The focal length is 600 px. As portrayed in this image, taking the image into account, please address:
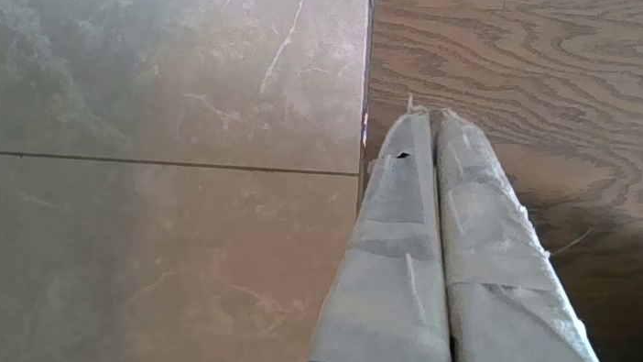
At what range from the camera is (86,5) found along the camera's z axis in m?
0.615

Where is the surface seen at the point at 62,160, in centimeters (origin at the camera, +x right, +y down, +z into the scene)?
(-26.4, -2.1, 63.1)

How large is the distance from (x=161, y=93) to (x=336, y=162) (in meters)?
0.192

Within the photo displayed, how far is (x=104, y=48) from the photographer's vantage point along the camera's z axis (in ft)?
2.020

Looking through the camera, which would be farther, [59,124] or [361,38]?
[59,124]

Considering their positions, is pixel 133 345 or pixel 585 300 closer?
pixel 585 300

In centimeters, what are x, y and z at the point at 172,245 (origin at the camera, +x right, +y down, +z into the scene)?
(-15.0, 6.5, 62.2)

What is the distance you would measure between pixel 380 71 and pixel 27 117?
0.367 metres

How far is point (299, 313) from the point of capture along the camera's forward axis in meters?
0.611

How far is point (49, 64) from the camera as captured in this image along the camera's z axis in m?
0.624

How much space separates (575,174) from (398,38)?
0.738ft

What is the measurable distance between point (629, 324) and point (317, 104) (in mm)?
391

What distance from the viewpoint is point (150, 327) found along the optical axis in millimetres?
634

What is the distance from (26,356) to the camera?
26.03 inches

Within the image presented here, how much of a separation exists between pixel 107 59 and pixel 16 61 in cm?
9.7

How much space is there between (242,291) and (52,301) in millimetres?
204

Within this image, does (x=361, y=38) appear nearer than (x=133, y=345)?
Yes

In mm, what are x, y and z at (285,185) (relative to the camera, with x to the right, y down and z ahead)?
(-34, 4, 604)

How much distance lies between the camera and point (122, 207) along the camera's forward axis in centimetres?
62.6

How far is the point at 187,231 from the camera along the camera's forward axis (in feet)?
2.030

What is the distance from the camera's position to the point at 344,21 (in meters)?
0.585
